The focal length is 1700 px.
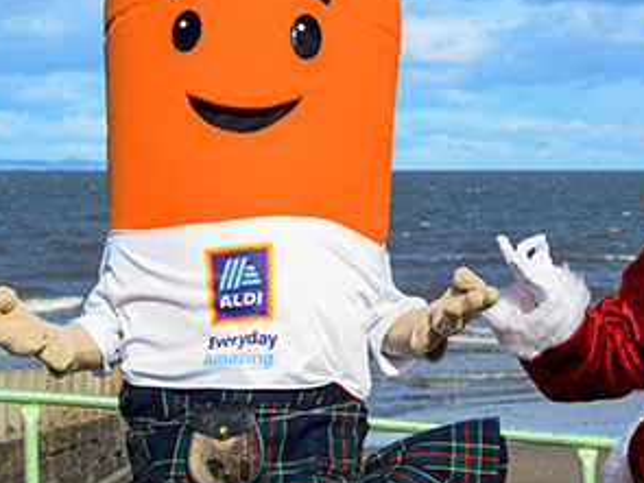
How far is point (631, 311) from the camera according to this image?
11.3 ft

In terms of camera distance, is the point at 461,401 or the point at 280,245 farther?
the point at 461,401

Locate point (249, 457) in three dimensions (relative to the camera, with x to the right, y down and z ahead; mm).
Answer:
(-132, 399, 3159)

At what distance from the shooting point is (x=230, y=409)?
322 cm

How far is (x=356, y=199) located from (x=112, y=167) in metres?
0.52

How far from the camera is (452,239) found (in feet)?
165

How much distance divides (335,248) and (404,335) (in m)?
0.22

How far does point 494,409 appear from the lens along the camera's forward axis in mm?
15005

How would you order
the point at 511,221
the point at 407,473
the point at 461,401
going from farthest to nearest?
the point at 511,221
the point at 461,401
the point at 407,473

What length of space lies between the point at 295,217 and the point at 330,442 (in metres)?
0.45

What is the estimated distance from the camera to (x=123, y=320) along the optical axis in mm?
3470

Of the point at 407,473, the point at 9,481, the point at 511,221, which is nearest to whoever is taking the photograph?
the point at 407,473

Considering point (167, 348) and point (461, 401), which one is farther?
point (461, 401)

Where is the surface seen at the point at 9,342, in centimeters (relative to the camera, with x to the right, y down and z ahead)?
(-57, 19, 321)

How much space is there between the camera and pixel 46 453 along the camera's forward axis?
8.59 m

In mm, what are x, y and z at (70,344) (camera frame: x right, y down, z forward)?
(-482, 199, 3354)

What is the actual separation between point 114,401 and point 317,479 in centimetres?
111

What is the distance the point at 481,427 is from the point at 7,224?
54.0 metres

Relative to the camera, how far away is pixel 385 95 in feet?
11.8

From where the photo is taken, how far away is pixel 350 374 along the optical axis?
3350mm

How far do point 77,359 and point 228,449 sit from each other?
41cm

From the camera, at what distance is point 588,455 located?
4.24 meters

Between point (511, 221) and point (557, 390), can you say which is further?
point (511, 221)
